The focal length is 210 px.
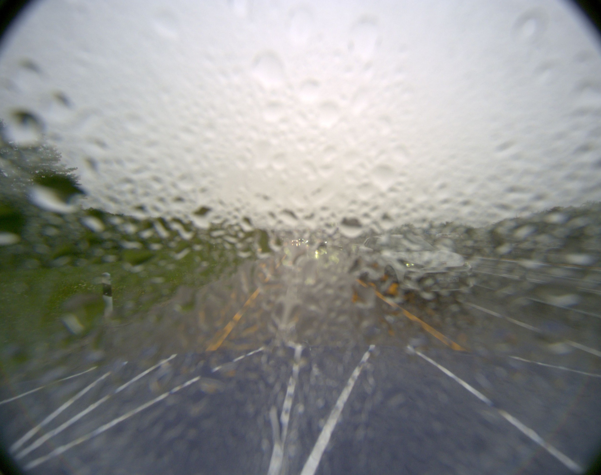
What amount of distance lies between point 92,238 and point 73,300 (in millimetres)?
12765

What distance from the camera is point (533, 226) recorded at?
37.6 metres

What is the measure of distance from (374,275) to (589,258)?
34.2 feet

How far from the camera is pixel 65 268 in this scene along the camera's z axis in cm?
1392

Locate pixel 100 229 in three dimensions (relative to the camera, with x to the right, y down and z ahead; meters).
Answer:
(-15.71, -0.83, 16.47)

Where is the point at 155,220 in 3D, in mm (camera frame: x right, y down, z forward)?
(-31284, -4075, 45132)

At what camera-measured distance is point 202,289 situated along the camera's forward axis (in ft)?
25.5

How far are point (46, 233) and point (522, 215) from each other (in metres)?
68.3

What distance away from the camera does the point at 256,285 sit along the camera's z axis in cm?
785

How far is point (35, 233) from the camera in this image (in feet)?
43.3

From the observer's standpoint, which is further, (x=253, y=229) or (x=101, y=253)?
(x=253, y=229)

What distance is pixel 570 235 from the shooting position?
31.4 metres

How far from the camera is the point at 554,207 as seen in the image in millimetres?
35387

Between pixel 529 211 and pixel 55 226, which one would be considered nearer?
pixel 55 226

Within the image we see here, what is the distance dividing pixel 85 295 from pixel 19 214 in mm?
12992

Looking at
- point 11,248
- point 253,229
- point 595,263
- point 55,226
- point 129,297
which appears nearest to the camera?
point 129,297

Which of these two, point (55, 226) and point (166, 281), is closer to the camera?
point (166, 281)

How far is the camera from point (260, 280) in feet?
28.9

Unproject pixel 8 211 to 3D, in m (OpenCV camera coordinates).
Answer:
(-18.74, -1.78, 13.48)

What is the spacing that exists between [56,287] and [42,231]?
897cm

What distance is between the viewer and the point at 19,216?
45.0ft

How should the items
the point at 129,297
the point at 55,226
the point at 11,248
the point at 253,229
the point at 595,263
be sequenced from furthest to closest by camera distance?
the point at 253,229, the point at 55,226, the point at 11,248, the point at 595,263, the point at 129,297

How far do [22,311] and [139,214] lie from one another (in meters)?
46.2
